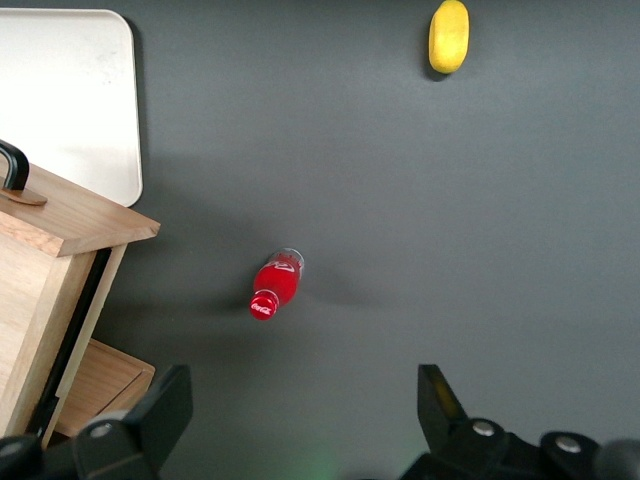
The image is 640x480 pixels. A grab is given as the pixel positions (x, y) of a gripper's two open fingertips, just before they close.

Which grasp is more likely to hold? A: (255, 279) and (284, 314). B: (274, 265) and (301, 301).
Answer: A

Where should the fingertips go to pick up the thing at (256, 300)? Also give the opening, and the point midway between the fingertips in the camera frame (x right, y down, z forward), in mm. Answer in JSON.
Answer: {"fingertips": [[246, 289], [287, 308]], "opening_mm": 50, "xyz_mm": [-65, 66, 439]}

